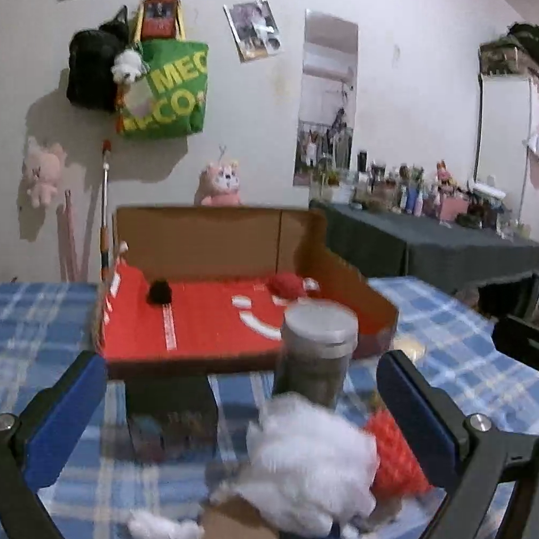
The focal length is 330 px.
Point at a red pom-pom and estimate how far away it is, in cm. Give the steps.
Position in the image: (286, 285)
Edge pixels: (269, 289), (303, 283)
Apparent size = √((303 - 269)² + (289 - 283)²) = 35 px
Physical size ≈ 5.9 cm
Depth = focal length · physical size / apparent size = 330 · 5.9 / 35 = 55.6 cm
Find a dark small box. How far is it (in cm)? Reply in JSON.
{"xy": [173, 415], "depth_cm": 21.0}
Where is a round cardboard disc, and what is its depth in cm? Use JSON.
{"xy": [238, 538], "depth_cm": 15.7}
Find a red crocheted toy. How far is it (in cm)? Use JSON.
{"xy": [398, 473], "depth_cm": 16.8}
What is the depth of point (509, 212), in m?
1.229
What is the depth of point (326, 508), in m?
0.147
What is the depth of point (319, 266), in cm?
57.4
